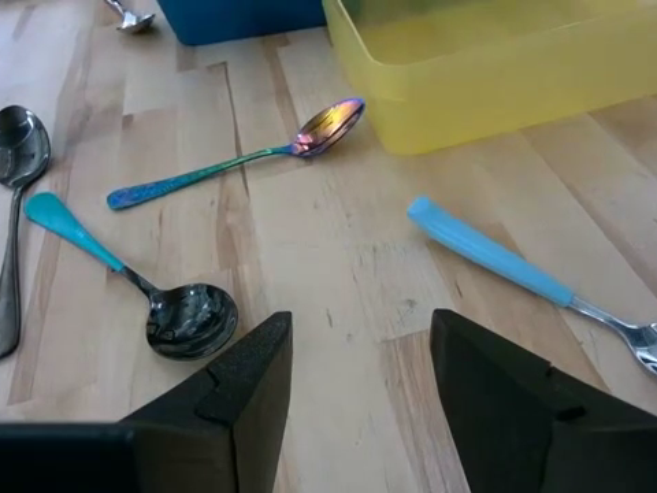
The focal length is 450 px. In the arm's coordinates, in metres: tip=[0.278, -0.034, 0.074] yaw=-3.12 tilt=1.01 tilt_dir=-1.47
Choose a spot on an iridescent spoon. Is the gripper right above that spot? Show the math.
Iridescent spoon: pixel (329, 125)
Going straight down, the gripper lands at: (377, 432)
Gap right in the picture ≈ -0.016 m
Gap up in the picture ≈ 0.182 m
Picture right, in the arm's axes = (cos(yaw), sin(yaw)) = (cos(-3.12), sin(-3.12)) = (-1.000, -0.022)
Picture up, in the arm's axes = (-sin(yaw), cos(yaw)) = (0.022, -1.000)
Move = gap right × picture right + gap up × picture up = -0.016 × (-1.000, -0.022) + 0.182 × (0.022, -1.000) = (0.020, -0.182) m
Goal = tip + move = (0.278, -0.034) + (0.020, -0.182) = (0.298, -0.216) m
Distance to move = √(0.020² + (-0.182)²) = 0.183 m
Lined up (within 0.02 m)? 0.183 ≥ 0.02, so no
